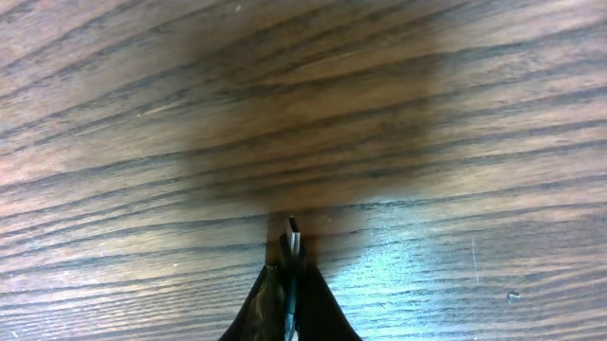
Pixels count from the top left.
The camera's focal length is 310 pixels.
Need the farther of the point at (262,252) and the point at (314,79) from the camera.
the point at (262,252)
How far is the point at (500,273) from me, looking through this camera? I need it in inches.
3.5 inches
I'd like the distance from the camera to the point at (105,249). I need it in inches.
3.9 inches
I'd like the distance from the camera to the point at (352,106). I need it in inches.
2.9 inches
What distance is the point at (545,223) from the camera at? I need it in inches.
3.2 inches
